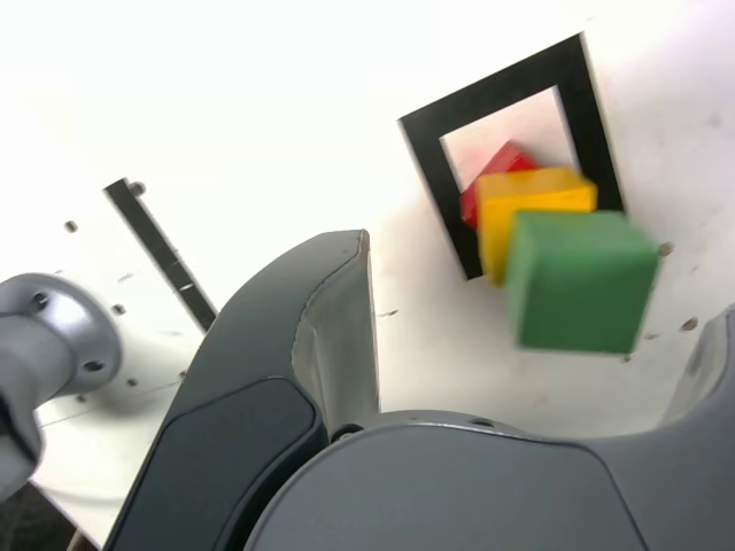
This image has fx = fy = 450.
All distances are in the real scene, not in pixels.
Question: How much distance lies between pixel (265, 32) and pixel (655, 301), point to point? Tell me briefly.
Answer: I get 27.3 centimeters.

Question: Estimate how far pixel (56, 488) lies from pixel (77, 285) in the physical scene. Tell me briefly.
Answer: Roughly 25.5 centimeters.

Question: Out of pixel (265, 32) and pixel (77, 285), which is closer in? Tell me briefly.
Answer: It looks like pixel (265, 32) is nearer.

Question: Give me the depth of pixel (56, 488). Tell me briefly.
Answer: Approximately 44.2 centimeters.

